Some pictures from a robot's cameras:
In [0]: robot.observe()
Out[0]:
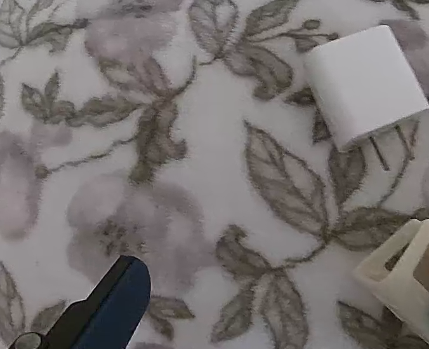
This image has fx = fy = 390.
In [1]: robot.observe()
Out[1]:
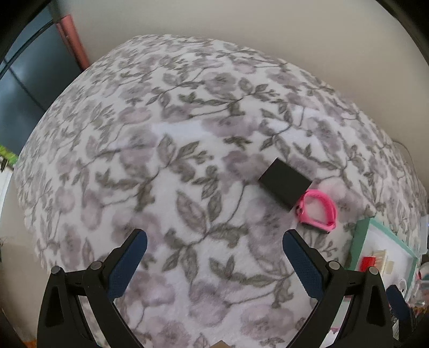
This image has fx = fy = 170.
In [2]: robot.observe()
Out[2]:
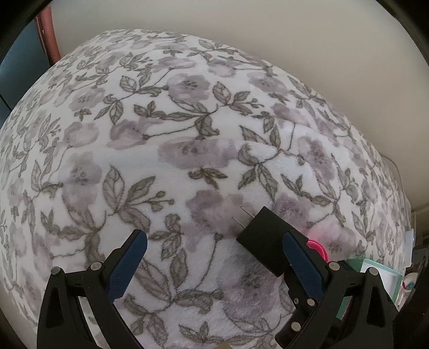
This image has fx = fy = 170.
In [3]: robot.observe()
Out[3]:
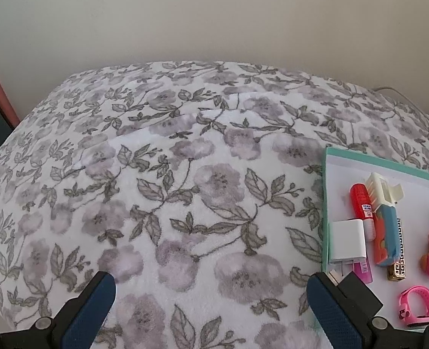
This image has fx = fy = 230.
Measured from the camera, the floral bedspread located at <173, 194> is 12 inches away.
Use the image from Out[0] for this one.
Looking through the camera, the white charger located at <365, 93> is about 6 inches away.
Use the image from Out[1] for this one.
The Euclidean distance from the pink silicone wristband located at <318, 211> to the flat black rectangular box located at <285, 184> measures 3 inches.
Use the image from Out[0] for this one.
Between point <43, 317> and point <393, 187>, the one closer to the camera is point <393, 187>.
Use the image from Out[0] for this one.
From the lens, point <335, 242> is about 6 inches away.
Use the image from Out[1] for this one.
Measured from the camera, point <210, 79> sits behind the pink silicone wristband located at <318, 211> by 3 inches.
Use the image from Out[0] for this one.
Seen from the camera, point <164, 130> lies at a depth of 7 inches.
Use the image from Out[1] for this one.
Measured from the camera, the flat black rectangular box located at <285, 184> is 7 inches away.
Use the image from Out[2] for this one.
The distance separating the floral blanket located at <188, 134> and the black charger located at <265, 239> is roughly 5 inches.
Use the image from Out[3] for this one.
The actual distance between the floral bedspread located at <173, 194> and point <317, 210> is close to 7 inches.
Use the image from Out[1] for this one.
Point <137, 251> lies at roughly 4 inches from the camera.
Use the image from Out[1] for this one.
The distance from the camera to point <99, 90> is 11 inches.
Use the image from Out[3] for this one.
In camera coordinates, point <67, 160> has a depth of 15 inches.
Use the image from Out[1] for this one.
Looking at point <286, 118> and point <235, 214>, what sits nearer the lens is point <235, 214>.
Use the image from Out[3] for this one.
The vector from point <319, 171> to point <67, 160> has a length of 17 inches.
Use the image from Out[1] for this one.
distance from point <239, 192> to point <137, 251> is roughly 5 inches
